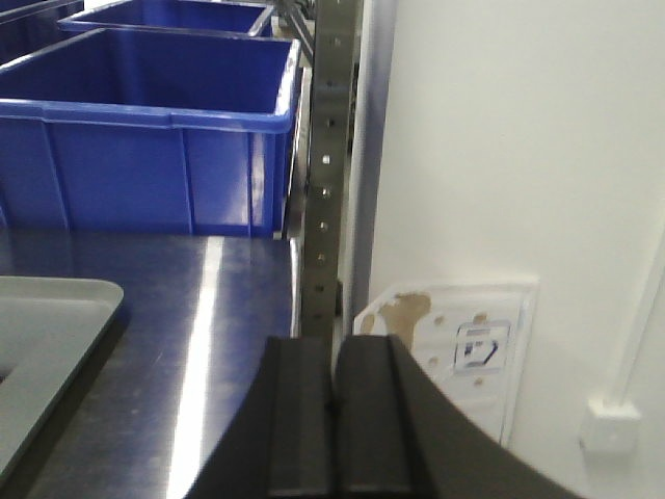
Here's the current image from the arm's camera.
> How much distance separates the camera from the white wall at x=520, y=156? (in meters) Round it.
0.79 meters
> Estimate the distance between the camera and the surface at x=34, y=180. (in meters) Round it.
0.56 meters
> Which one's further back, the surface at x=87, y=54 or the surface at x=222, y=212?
the surface at x=87, y=54
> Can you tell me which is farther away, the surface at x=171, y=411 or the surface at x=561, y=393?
the surface at x=561, y=393
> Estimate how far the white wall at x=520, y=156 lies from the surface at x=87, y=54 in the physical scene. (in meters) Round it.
0.69 meters
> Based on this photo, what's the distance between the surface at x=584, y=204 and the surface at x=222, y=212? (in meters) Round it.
0.58 meters
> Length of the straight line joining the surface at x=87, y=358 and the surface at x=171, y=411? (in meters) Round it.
0.09 meters
